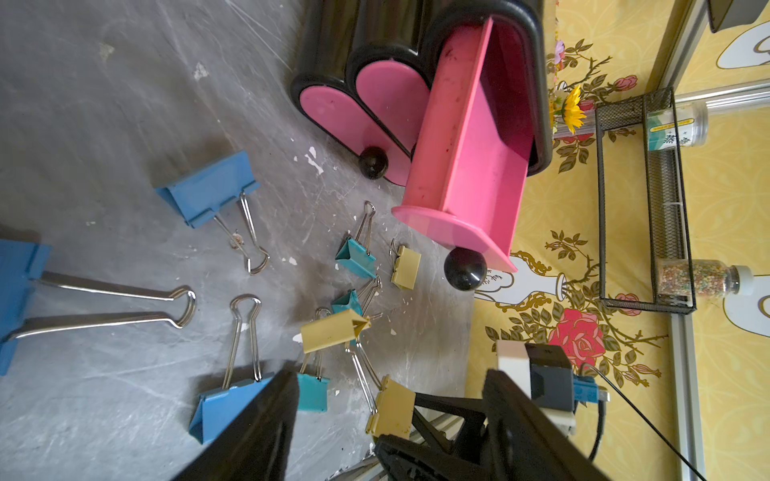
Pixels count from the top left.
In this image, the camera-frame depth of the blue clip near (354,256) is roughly 276 millimeters.
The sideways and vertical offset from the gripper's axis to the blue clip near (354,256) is 33 millimeters to the left and 56 millimeters down.
